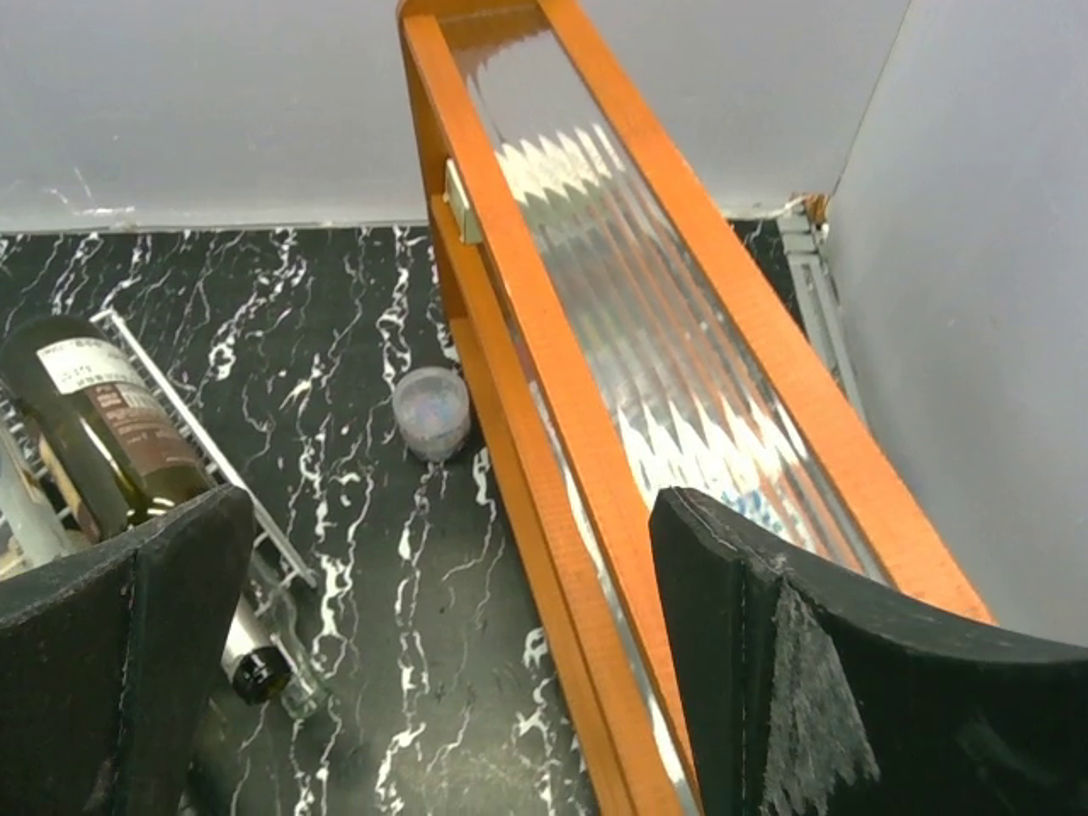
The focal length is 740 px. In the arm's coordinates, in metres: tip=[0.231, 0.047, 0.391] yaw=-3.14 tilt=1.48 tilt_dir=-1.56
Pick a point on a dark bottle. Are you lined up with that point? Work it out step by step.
Dark bottle: at (99, 425)
Going straight down, the gripper lands at: (521, 792)
Gap right in the image ≈ -0.233 m
Gap up in the image ≈ 0.169 m
Image right, in the arm's axes = (cos(yaw), sin(yaw)) = (cos(-3.14), sin(-3.14)) = (-1.000, -0.002)
Image up, in the arm's axes = (-sin(yaw), cos(yaw)) = (0.002, -1.000)
Move = gap right × image right + gap up × image up = -0.233 × (-1.000, -0.002) + 0.169 × (0.002, -1.000) = (0.233, -0.169) m
Target = tip + move = (0.231, 0.047) + (0.233, -0.169) = (0.464, -0.122) m
Length of the move = √(0.233² + (-0.169)²) = 0.288 m
Lined up (within 0.02 m)? 0.288 ≥ 0.02, so no
